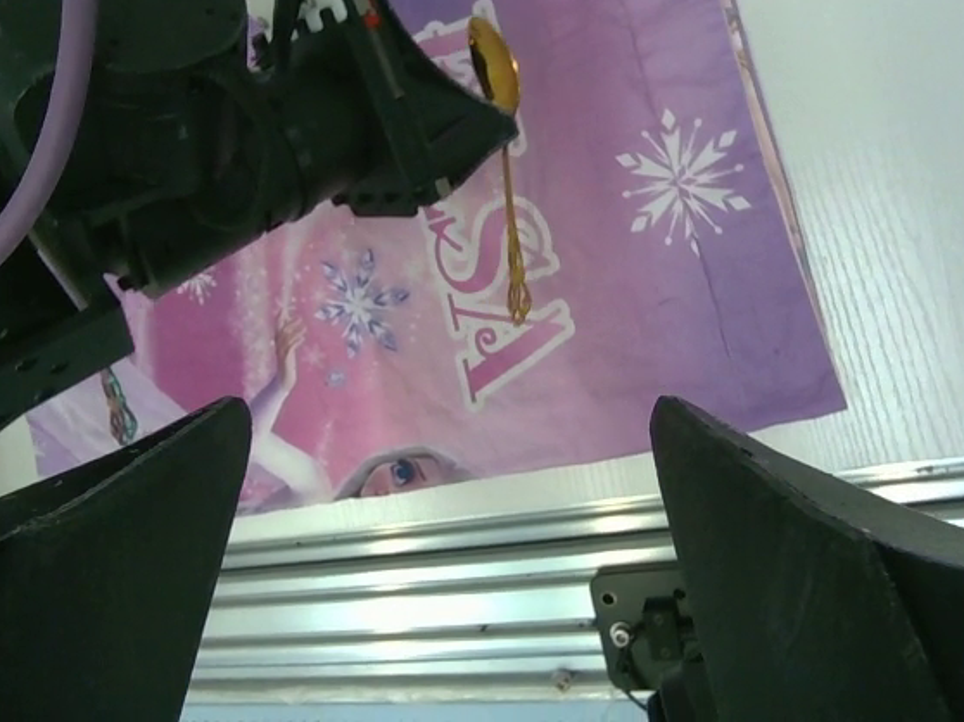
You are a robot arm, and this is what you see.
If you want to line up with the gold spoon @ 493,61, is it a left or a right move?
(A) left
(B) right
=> (B) right
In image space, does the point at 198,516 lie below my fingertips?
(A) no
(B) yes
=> (B) yes
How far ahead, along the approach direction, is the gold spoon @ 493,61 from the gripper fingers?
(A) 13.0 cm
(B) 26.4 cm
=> (B) 26.4 cm
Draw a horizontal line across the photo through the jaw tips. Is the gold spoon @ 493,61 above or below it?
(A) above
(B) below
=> (A) above
